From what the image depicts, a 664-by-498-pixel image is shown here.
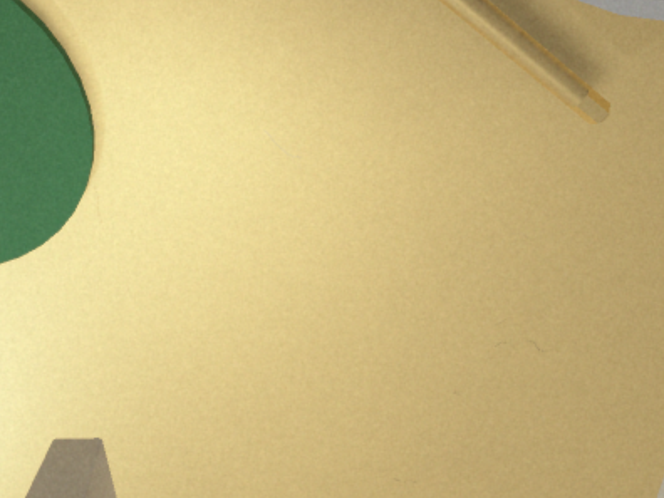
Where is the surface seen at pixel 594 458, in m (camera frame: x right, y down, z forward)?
(0.111, 0.089, 0.329)

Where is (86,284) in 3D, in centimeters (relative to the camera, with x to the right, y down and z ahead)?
(-8.4, 1.2, 26.1)

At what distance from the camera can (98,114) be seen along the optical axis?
0.228 meters

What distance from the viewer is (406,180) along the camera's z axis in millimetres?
247

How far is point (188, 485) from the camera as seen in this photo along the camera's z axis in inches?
12.67

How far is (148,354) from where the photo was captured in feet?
0.921

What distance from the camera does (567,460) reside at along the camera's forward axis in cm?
32.9

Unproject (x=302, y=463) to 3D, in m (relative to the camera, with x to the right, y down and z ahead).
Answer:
(-0.012, 0.089, 0.319)

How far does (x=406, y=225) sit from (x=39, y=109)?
11.9 cm

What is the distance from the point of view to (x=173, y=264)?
10.21 inches

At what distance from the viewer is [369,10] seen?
0.217 metres

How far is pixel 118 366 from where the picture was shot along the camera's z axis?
28.3cm

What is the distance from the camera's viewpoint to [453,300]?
276mm
